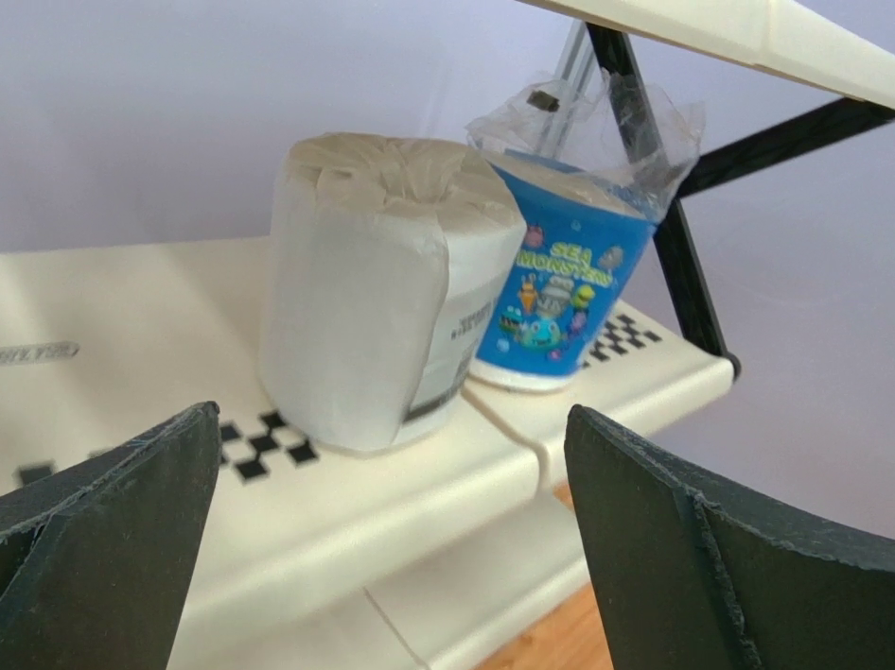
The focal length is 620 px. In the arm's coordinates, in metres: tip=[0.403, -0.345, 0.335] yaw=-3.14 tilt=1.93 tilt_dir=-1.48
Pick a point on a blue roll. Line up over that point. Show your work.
Blue roll: pixel (554, 290)
Spot straight below the gripper: (324, 650)
Offset right in the image ≈ 0.087 m
Offset up in the image ≈ 0.165 m
Image right, in the arm's axes = (cos(yaw), sin(yaw)) = (cos(-3.14), sin(-3.14)) = (-1.000, -0.002)
Image up, in the arm's axes = (-sin(yaw), cos(yaw)) = (0.002, -1.000)
Move = offset right × image right + offset up × image up = 0.087 × (-1.000, -0.002) + 0.165 × (0.002, -1.000) = (-0.087, -0.165) m
Target = tip + move = (0.403, -0.345) + (-0.087, -0.165) = (0.316, -0.510) m
Length of the move = √((-0.087)² + (-0.165)²) = 0.187 m
Lined up already (within 0.02 m)? 0.187 ≥ 0.02, so no
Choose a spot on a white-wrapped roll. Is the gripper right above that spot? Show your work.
White-wrapped roll: pixel (378, 297)
Spot straight below the gripper: (324, 650)
Offset right in the image ≈ -0.004 m
Offset up in the image ≈ 0.083 m
Image right, in the arm's axes = (cos(yaw), sin(yaw)) = (cos(-3.14), sin(-3.14)) = (-1.000, -0.002)
Image up, in the arm's axes = (-sin(yaw), cos(yaw)) = (0.002, -1.000)
Move = offset right × image right + offset up × image up = -0.004 × (-1.000, -0.002) + 0.083 × (0.002, -1.000) = (0.004, -0.083) m
Target = tip + move = (0.403, -0.345) + (0.004, -0.083) = (0.407, -0.428) m
Length of the move = √(0.004² + (-0.083)²) = 0.083 m
Lined up (within 0.02 m)? 0.083 ≥ 0.02, so no
